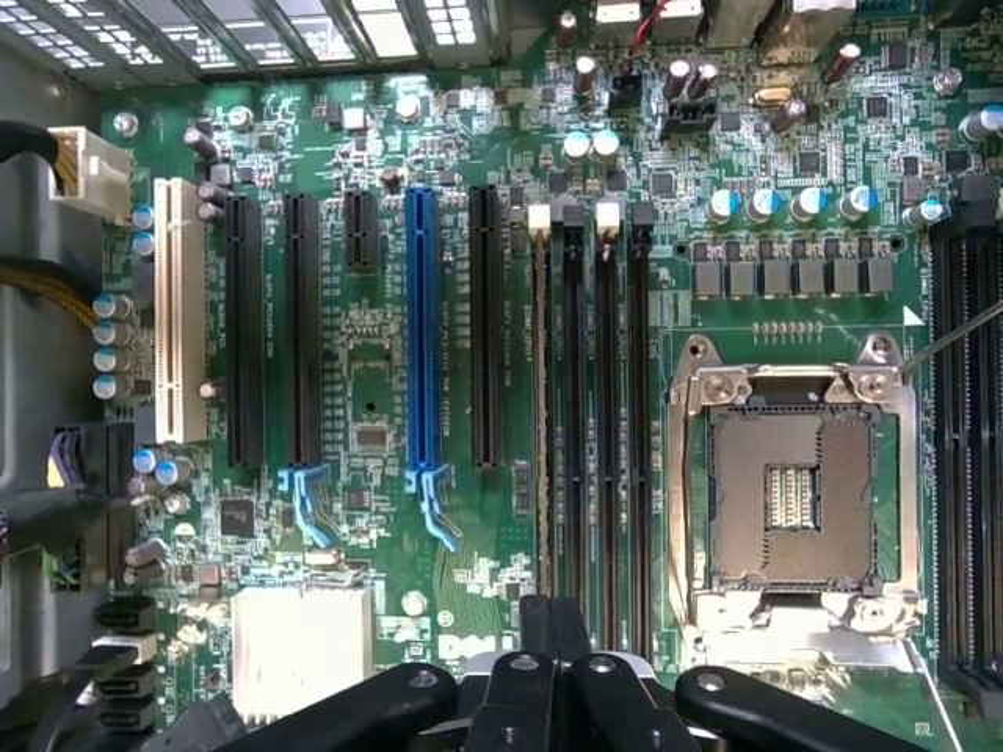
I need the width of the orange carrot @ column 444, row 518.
I'd need a view that shows the orange carrot, and this one doesn't.

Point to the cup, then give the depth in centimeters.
I can't spot any cup.

At which pixel can you see the silver processor socket, and how far away, in centimeters?
column 792, row 494, 19.5 cm

